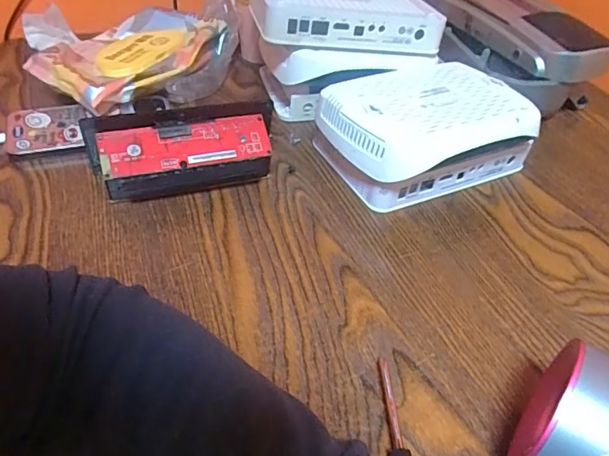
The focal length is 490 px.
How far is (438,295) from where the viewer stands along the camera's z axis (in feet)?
1.160

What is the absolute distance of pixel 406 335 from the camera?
329mm

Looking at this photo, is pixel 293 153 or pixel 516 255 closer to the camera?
pixel 516 255

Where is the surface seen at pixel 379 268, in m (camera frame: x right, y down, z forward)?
(0.056, 0.031, 0.371)

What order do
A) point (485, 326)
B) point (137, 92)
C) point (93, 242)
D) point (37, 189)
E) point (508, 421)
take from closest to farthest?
point (508, 421)
point (485, 326)
point (93, 242)
point (37, 189)
point (137, 92)

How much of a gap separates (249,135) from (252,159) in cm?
2.2

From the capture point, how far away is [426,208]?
1.412ft

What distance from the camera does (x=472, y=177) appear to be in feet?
1.442

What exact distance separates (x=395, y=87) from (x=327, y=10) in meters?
0.095

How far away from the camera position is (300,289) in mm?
353

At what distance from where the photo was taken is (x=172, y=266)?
1.187ft

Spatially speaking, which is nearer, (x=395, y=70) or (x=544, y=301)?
(x=544, y=301)

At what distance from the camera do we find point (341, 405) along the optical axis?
0.955 ft

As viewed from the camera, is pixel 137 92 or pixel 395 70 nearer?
pixel 395 70

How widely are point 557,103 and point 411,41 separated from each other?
7.13 inches

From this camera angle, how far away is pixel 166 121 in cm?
40.7

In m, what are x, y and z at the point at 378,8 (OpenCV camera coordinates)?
(0.067, -0.201, 0.452)

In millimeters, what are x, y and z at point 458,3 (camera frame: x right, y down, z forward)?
(170, -248, 545)

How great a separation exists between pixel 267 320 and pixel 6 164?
29.0 cm

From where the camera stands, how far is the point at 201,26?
0.562m

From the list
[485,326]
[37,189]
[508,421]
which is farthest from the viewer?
[37,189]

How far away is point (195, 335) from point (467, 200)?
0.927ft

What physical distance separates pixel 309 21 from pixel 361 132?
0.393ft
